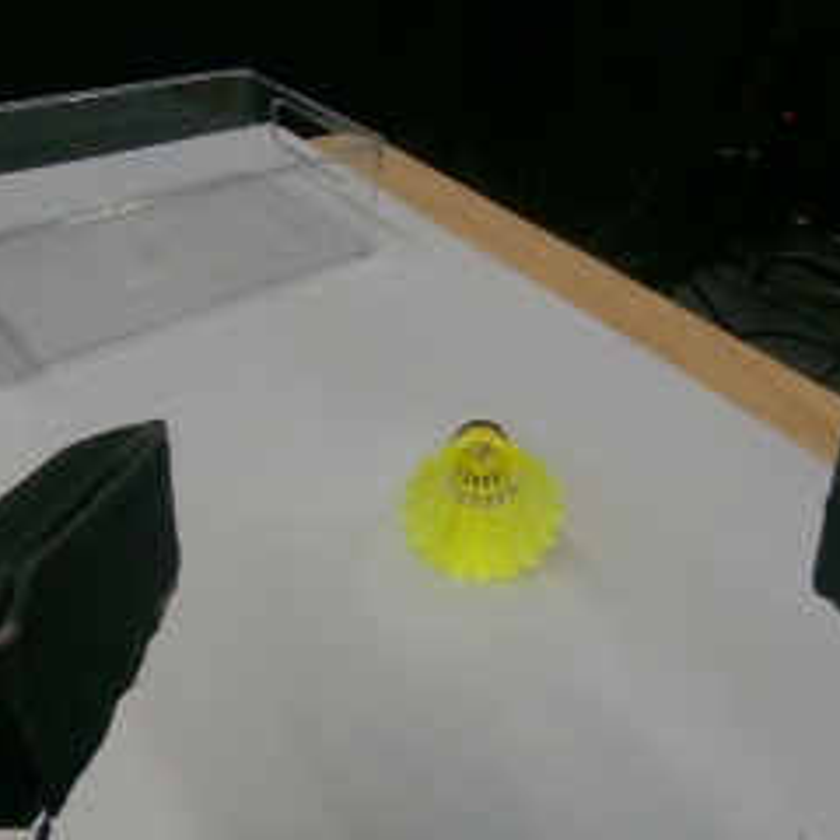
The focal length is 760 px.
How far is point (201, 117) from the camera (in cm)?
53.7
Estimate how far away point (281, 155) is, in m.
0.58
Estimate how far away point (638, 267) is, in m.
1.81
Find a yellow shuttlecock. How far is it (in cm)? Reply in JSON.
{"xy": [484, 512], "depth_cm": 32.3}
